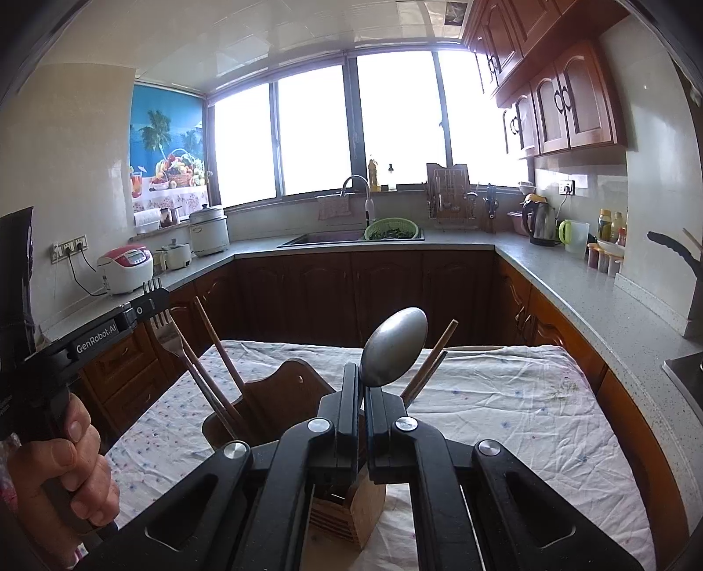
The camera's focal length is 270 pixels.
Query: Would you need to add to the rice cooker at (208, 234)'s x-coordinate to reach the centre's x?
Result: yes
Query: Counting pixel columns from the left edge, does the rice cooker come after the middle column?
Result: no
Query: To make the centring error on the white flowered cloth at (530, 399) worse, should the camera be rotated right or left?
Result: left
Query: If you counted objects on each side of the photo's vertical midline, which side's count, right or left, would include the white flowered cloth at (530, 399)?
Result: right
